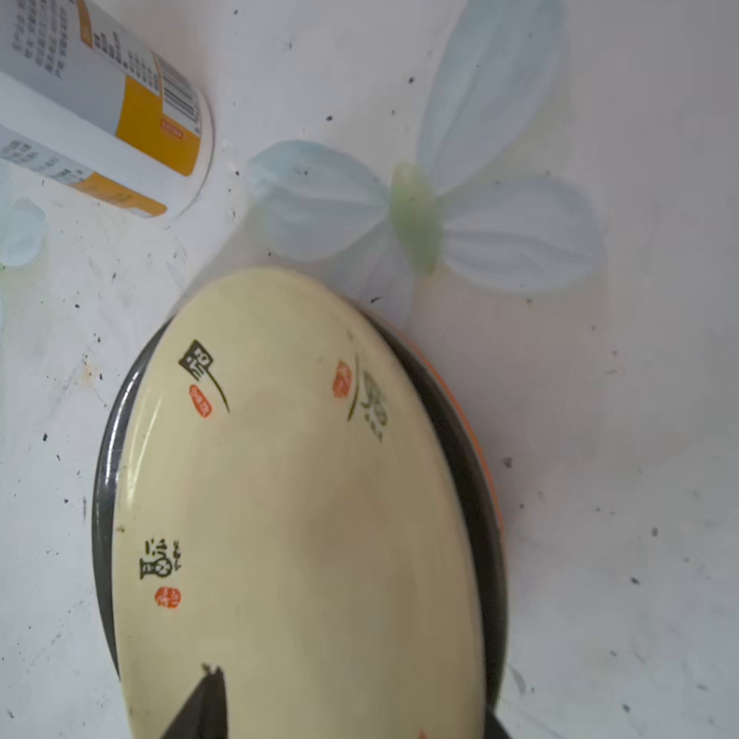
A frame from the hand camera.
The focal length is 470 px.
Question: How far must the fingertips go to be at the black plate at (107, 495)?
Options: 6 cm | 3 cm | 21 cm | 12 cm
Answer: 12 cm

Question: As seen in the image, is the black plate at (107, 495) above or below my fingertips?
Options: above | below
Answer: above

